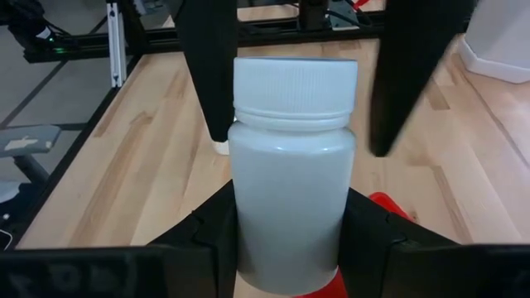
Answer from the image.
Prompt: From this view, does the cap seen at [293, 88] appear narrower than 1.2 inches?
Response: Yes

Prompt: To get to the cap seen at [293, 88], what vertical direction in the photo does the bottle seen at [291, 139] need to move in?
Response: up

